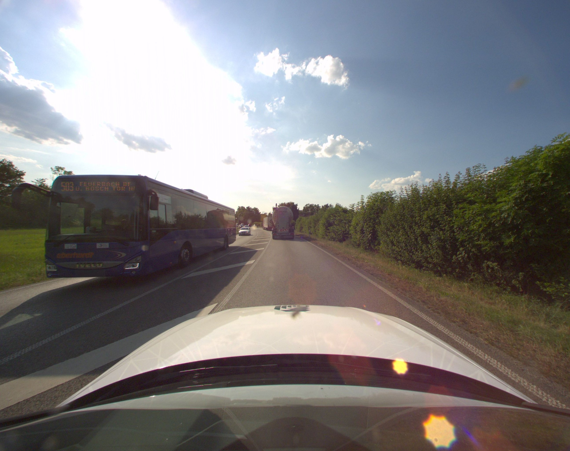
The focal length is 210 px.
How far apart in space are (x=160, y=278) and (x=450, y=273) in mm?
8719

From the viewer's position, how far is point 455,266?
244 inches

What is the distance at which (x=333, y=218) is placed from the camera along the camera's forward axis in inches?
825

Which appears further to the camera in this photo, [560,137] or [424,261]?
[424,261]

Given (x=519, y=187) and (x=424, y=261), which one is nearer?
(x=519, y=187)

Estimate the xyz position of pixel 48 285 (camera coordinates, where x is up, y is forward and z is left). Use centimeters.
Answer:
(-166, 587, 662)

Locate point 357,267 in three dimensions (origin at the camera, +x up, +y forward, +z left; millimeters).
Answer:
(-1522, 7533, -2421)

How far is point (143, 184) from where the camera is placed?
6.56 meters

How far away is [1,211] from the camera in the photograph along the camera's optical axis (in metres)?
40.2

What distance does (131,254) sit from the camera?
20.7 feet

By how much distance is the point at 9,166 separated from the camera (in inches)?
1592

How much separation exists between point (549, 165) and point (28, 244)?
30646 millimetres

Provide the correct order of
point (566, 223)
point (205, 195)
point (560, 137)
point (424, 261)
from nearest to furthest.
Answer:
point (566, 223) → point (560, 137) → point (424, 261) → point (205, 195)

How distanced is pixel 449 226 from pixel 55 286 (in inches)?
440

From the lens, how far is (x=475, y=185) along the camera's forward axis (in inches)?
240

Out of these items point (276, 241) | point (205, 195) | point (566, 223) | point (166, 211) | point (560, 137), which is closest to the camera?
point (566, 223)

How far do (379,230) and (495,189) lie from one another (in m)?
5.33

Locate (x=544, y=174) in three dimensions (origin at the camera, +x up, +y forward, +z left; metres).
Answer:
(0.99, 4.28, -5.13)

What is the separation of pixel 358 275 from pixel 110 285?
274 inches

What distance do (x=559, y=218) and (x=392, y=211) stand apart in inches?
220

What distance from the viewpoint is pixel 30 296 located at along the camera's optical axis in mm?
4852

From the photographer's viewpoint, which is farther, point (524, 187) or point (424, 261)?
point (424, 261)

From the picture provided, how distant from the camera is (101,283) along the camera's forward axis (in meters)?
5.90
